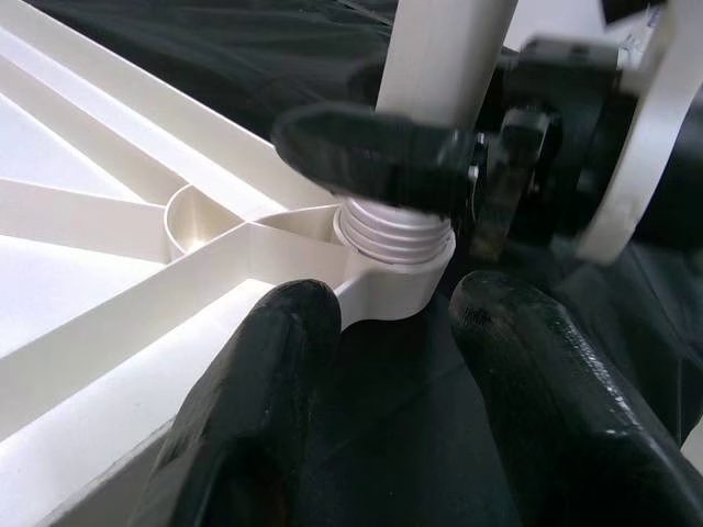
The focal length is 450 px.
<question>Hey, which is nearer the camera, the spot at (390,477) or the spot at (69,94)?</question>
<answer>the spot at (390,477)</answer>
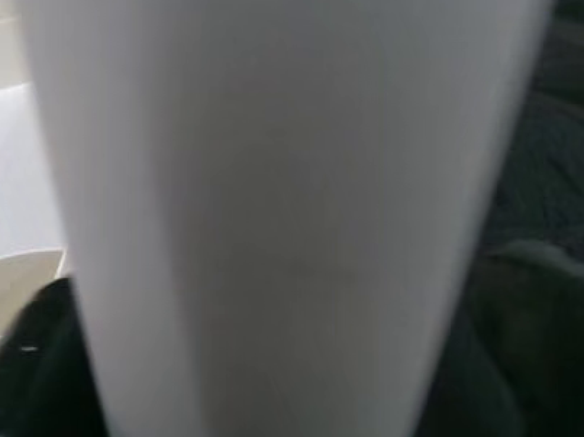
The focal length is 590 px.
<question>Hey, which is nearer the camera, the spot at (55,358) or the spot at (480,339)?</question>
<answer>the spot at (55,358)</answer>
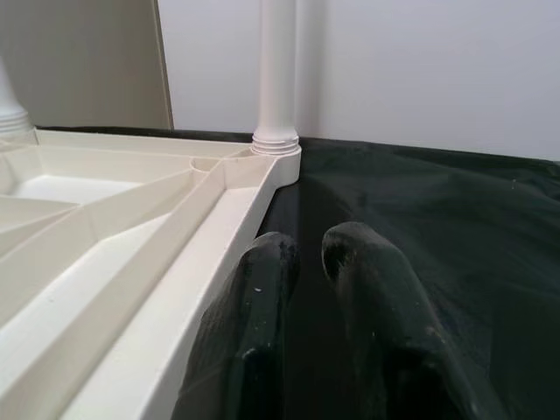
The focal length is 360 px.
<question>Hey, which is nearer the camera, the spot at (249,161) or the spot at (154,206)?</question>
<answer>the spot at (154,206)</answer>
